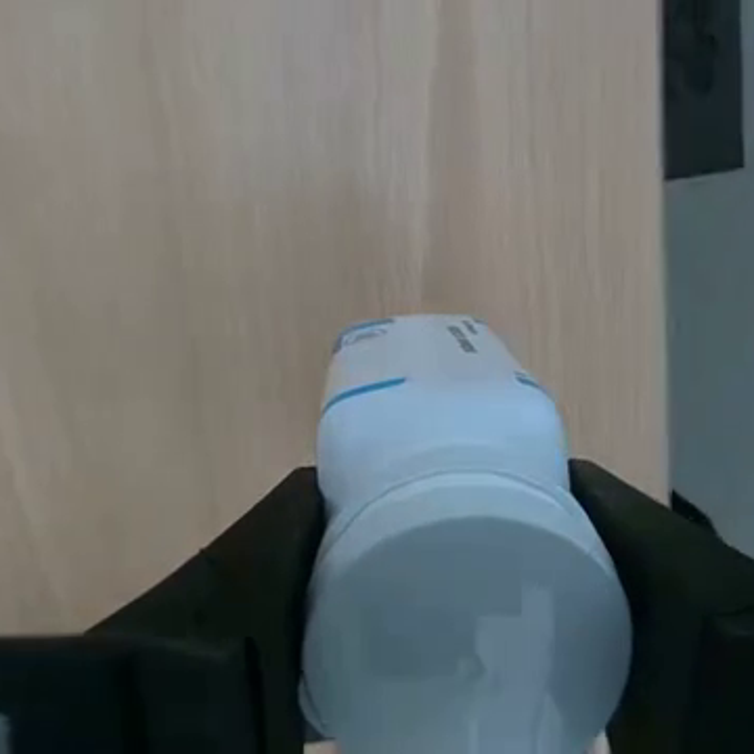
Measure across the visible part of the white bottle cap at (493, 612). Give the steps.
True size ~ 3.5 cm
Edges: (311, 612), (627, 612)
Size in the image = 627 - 311 = 316 px
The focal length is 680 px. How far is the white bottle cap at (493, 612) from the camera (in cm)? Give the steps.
Distance from the camera = focal length * true size / size in the image = 680 * 3.5 / 316 = 7.5 cm
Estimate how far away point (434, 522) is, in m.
0.074
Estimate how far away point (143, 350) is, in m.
0.164
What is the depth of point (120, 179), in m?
0.157
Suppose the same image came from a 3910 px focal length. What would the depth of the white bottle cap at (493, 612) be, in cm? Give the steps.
Distance from the camera = focal length * true size / size in the image = 3910 * 3.5 / 316 = 43.3 cm
